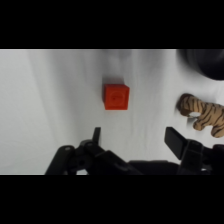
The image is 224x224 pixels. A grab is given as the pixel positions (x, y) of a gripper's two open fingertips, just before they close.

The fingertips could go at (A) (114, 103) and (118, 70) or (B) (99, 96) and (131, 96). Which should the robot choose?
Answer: B

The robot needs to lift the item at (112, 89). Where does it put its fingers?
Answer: [[100, 95], [130, 96]]

